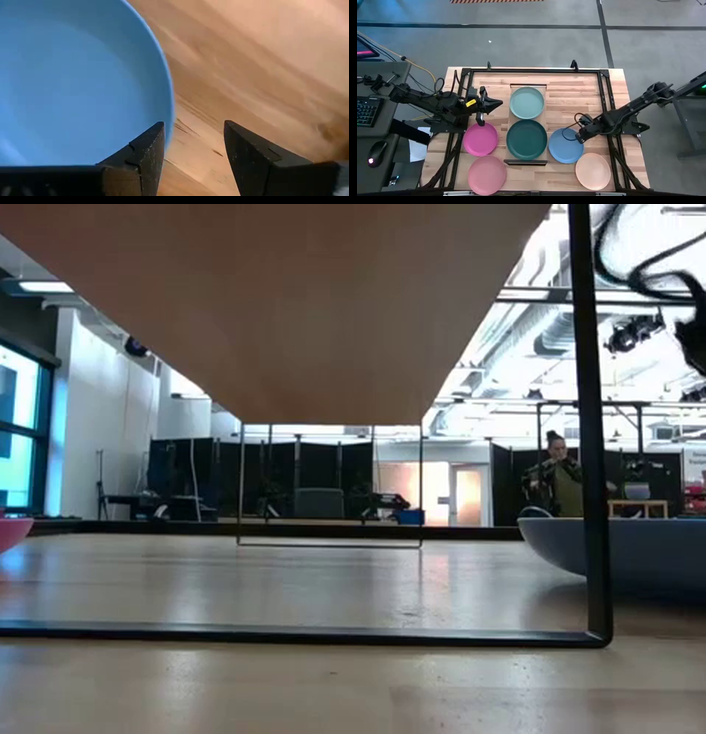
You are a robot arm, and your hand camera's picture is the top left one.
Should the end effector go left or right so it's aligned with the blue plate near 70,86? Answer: left
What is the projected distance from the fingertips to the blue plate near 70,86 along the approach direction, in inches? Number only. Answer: 3.0
